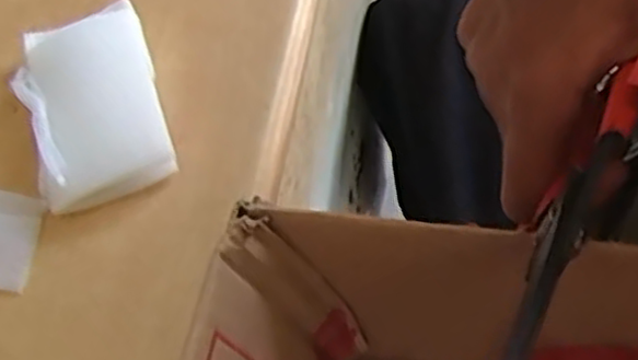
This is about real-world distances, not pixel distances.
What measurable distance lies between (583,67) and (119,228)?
0.192 meters

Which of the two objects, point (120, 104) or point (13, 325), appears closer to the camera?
point (13, 325)

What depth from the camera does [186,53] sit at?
0.368m

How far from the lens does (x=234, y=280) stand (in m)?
0.236

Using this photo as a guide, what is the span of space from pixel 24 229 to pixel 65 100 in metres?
0.058

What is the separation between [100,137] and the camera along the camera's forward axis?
0.321 meters

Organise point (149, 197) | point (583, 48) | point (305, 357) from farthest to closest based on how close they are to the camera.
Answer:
point (149, 197) → point (305, 357) → point (583, 48)

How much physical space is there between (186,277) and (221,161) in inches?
2.12

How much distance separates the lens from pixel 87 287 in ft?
1.006

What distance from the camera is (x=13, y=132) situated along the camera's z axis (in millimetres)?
355

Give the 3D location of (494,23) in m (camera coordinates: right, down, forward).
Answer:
(0.060, -0.054, 0.263)

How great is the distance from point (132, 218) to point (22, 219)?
44mm

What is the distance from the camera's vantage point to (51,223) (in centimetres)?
32.1

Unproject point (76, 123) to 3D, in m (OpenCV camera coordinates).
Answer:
(-0.099, -0.023, 0.328)

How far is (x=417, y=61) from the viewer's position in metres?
0.671

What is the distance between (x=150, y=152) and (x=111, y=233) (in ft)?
0.120

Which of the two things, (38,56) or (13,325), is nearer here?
(13,325)

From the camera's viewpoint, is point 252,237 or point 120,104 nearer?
point 252,237

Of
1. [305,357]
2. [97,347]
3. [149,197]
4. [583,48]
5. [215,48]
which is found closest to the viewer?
[583,48]

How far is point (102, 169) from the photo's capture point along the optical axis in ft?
1.026

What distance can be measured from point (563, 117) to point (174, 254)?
164mm

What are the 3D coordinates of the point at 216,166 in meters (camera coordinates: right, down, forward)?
(-0.043, -0.005, 0.333)

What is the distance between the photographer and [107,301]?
303 millimetres
